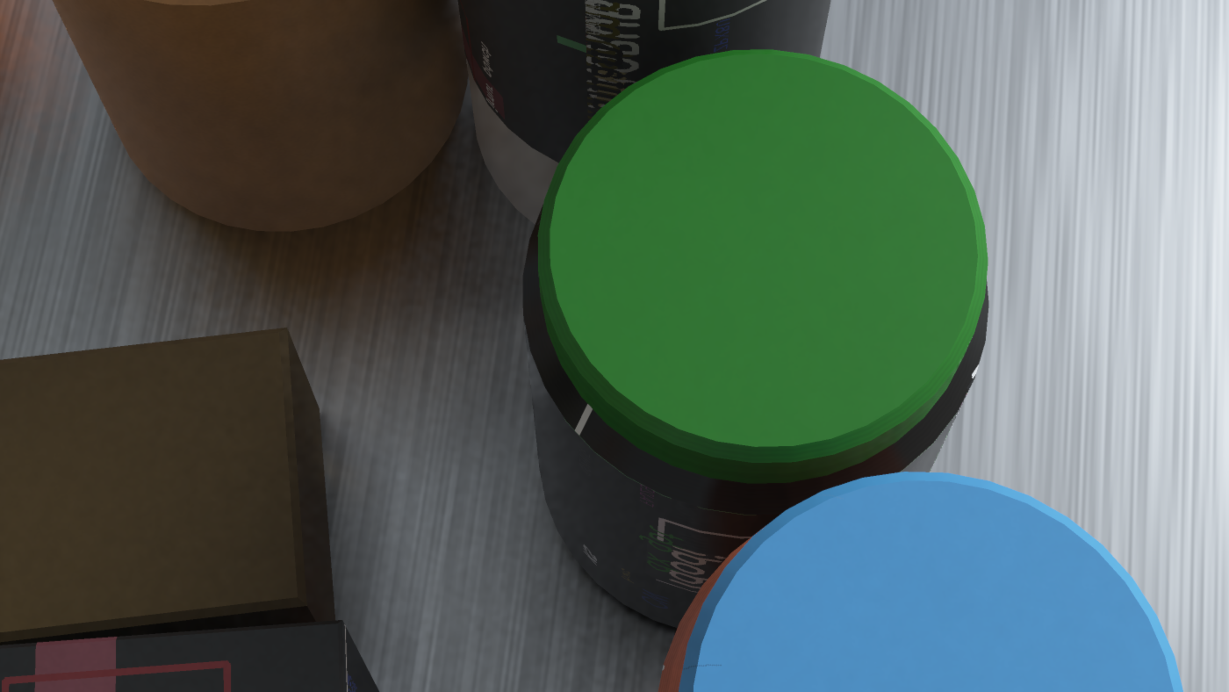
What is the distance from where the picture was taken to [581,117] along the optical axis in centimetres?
40.1

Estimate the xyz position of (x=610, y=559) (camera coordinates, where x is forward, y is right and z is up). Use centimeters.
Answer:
(40.2, -0.1, -4.1)

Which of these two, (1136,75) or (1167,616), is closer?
(1167,616)

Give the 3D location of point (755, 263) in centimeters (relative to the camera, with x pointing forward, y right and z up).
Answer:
(33.6, 2.3, 1.3)

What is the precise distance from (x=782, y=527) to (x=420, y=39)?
15.9 cm

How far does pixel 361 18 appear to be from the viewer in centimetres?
39.4

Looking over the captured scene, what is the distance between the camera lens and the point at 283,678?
1.167 feet

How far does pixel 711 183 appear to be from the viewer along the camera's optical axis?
0.341 m

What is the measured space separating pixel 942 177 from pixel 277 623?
0.493 ft

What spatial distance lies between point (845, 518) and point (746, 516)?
1.50 inches

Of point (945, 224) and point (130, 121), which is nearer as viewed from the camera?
point (945, 224)

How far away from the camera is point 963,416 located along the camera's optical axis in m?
0.448

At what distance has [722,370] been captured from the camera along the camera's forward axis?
1.081 feet

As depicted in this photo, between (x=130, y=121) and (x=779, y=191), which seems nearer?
(x=779, y=191)

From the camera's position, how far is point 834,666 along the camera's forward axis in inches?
11.79

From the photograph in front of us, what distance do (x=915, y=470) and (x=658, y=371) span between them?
5.4 centimetres

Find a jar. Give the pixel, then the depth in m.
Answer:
(743,310), 0.333 m

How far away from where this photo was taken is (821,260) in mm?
336
